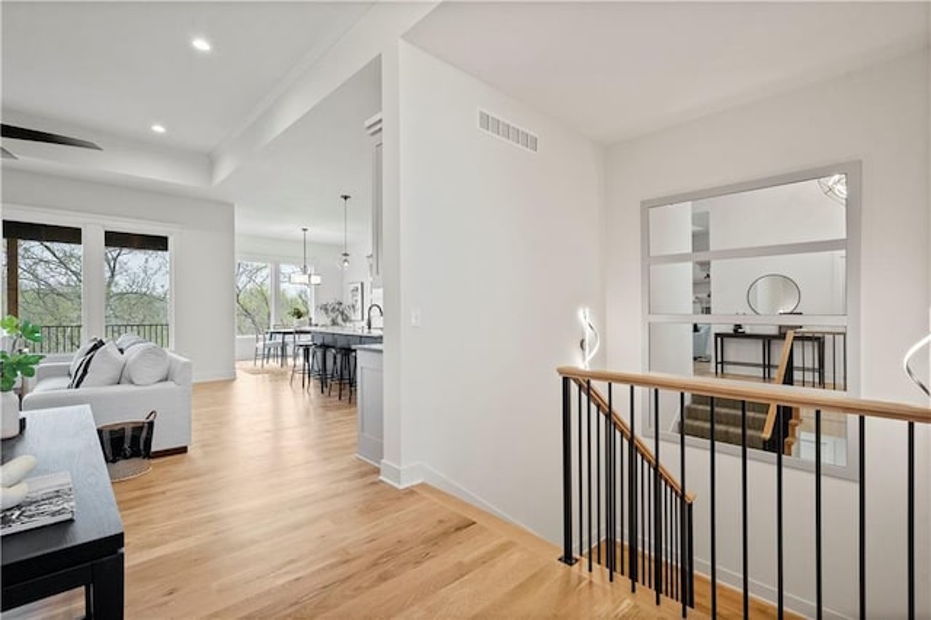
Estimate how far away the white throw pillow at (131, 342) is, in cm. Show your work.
Edge pixels: (118, 349), (143, 337)
Actual size ≈ 29.1 cm
Size in the image = √((143 − 118)² + (349 − 337)²) = 28 px
Focal length ≈ 450 px
Distance from the camera = focal length × actual size / size in the image = 450 × 29.1 / 28 = 467.7 cm
